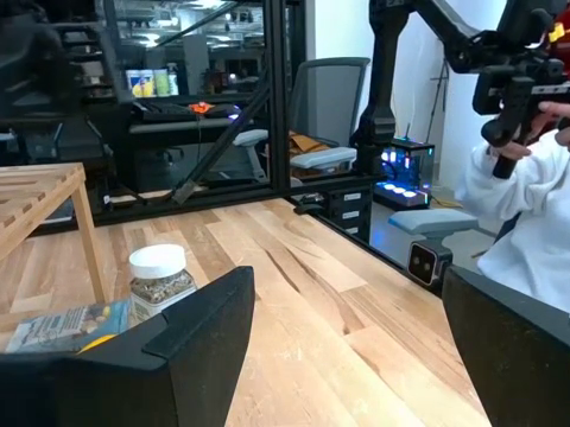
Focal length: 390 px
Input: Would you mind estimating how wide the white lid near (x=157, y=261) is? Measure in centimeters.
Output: 4
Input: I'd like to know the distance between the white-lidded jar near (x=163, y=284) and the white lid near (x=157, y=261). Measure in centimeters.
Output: 2
